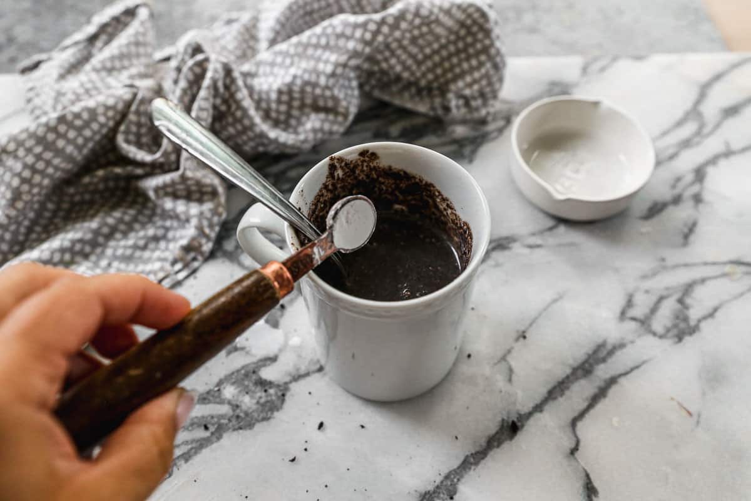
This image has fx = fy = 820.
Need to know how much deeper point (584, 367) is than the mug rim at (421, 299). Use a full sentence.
Compared with the mug rim at (421, 299), point (584, 367) is farther from the lens by 8.9 centimetres.

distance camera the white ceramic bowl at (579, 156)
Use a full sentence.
Measured from the camera, the white ceramic bowl at (579, 156) is 45.8 centimetres away.

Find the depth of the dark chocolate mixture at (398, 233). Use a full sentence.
The depth of the dark chocolate mixture at (398, 233) is 38.9 centimetres.

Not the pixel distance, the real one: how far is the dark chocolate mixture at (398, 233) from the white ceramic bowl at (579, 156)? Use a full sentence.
The direct distance between the dark chocolate mixture at (398, 233) and the white ceramic bowl at (579, 156) works out to 13.2 centimetres.

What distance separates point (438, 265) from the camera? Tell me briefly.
The camera sees point (438, 265) at a depth of 37.7 centimetres.

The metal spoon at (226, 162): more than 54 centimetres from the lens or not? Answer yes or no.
no

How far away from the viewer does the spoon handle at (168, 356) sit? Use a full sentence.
Seen from the camera, the spoon handle at (168, 356) lies at a depth of 26.5 centimetres.

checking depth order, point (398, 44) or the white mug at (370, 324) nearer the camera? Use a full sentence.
Depth-wise, of point (398, 44) and the white mug at (370, 324), the nearer is the white mug at (370, 324).

